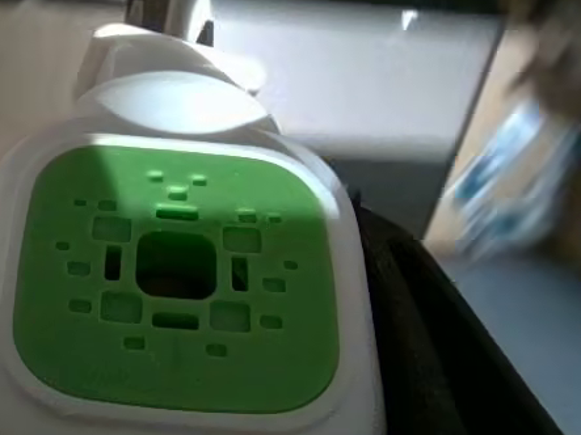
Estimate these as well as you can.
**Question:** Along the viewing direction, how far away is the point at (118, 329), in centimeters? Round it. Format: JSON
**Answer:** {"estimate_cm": 10}

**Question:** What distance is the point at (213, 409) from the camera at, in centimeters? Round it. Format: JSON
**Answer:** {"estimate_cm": 9}

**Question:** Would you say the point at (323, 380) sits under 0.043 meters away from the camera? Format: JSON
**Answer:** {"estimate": false}

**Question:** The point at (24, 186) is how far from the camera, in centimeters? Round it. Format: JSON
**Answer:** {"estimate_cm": 10}

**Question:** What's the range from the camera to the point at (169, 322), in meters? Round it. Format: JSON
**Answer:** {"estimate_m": 0.10}

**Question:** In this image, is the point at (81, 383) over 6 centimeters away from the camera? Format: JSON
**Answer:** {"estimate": true}

